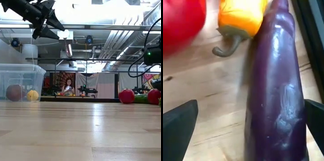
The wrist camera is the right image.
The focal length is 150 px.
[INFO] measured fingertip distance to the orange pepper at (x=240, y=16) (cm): 6.3
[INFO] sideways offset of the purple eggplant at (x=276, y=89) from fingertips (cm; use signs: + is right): 1.3
